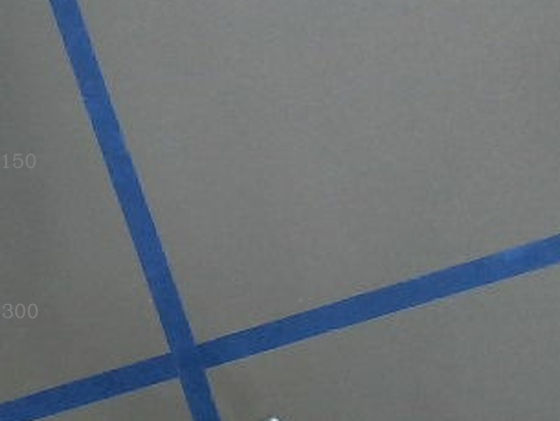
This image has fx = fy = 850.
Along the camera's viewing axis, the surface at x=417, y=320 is 319 mm out.
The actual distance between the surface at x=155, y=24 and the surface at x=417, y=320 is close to 145 mm.
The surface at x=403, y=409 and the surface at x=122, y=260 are 117 mm apart.
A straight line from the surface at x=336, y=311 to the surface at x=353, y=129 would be 67 mm long.
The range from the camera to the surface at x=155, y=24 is 311 mm.
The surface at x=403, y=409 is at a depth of 319 mm.
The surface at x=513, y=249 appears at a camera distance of 320 mm.
